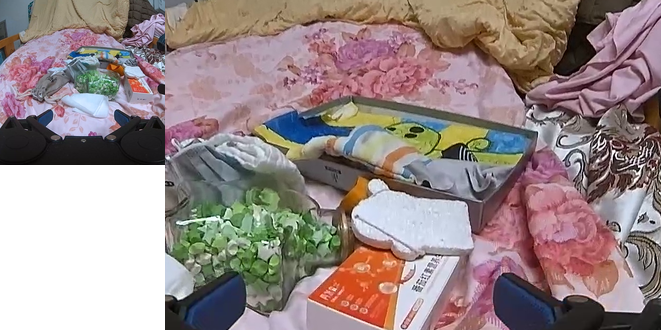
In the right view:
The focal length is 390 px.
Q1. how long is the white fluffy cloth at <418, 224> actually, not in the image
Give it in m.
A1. 0.097 m

